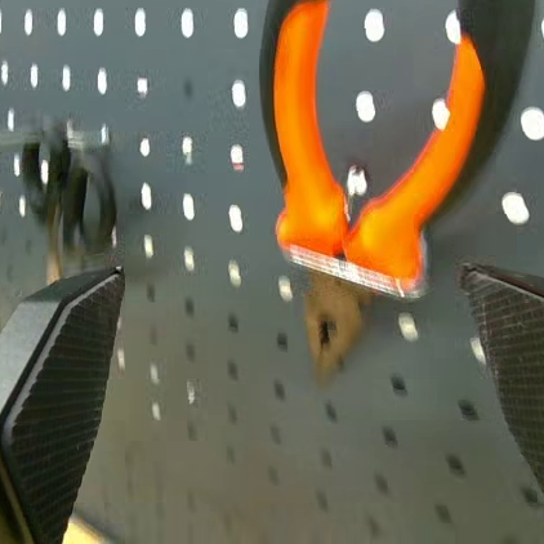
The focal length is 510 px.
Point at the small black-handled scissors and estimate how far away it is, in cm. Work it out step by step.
Pixel: (56, 199)
Endpoints: (50, 123), (86, 254)
Apparent size = sqrt((86 - 50)**2 + (254 - 123)**2) = 136 px
Real size ~ 6.2 cm
Depth = focal length * real size / apparent size = 510 * 6.2 / 136 = 23.2 cm
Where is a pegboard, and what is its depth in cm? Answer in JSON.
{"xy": [117, 29], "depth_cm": 20.0}
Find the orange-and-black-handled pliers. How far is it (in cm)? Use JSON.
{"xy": [382, 248], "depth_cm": 14.1}
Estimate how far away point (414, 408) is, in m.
0.172
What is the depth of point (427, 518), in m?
0.184
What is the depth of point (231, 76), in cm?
17.6
